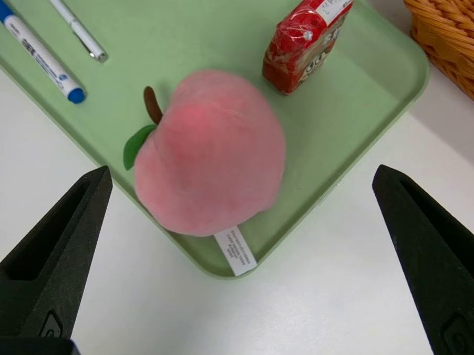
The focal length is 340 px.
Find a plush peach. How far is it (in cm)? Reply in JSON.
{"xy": [212, 153], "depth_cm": 21.5}
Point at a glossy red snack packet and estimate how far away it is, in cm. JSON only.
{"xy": [308, 30], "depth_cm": 21.1}
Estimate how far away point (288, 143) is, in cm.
29.8
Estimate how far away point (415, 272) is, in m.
0.091
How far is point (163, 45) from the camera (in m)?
0.315
